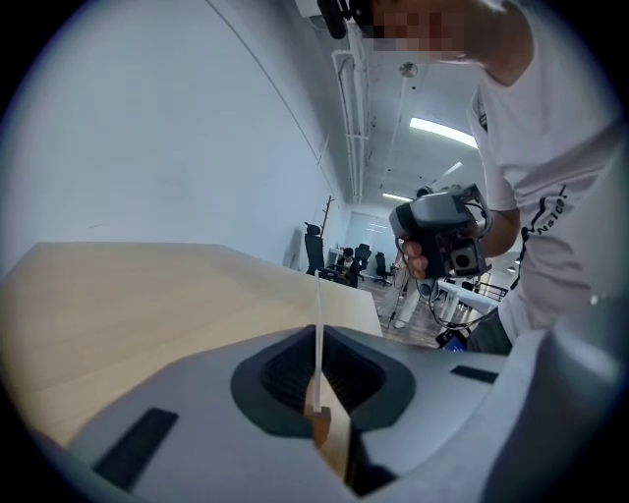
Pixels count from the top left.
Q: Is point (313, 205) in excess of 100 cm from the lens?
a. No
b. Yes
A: b.
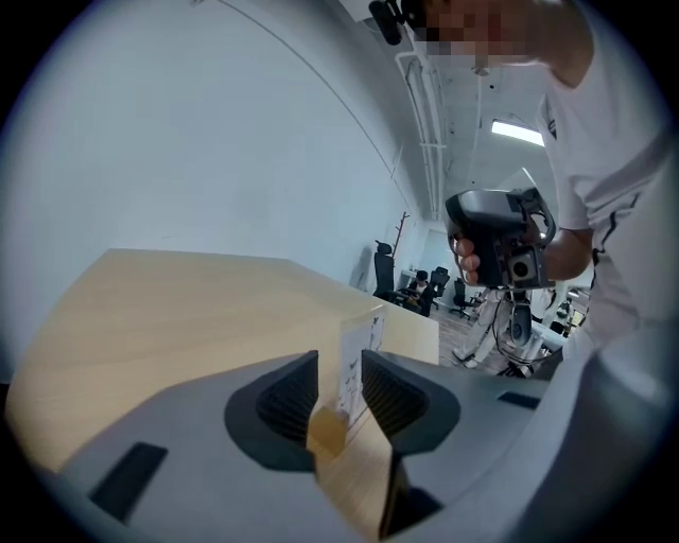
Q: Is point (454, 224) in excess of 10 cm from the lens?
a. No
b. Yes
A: b.
